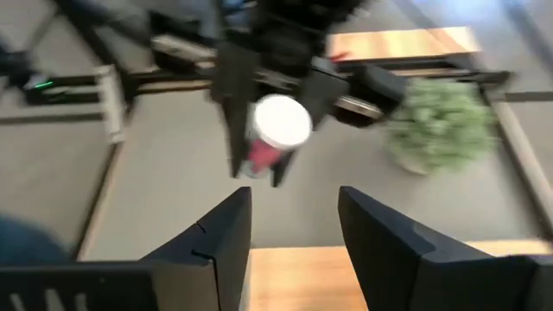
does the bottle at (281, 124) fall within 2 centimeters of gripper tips no
